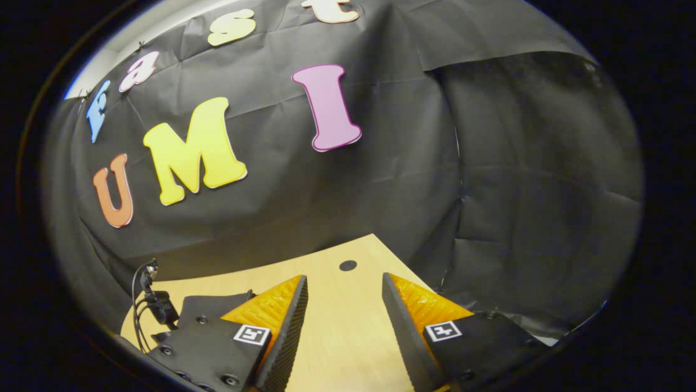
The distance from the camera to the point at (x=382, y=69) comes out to 58.5 centimetres.
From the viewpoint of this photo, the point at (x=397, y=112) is 64.4 centimetres away.
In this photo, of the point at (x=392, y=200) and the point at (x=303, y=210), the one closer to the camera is the point at (x=303, y=210).
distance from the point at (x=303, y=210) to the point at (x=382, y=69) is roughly 62.4 centimetres
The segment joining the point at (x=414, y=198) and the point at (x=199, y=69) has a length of 97.7 centimetres.
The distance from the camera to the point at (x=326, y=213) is 65.3 centimetres.
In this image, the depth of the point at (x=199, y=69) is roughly 42.0 centimetres.
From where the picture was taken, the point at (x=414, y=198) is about 74.3 centimetres away.
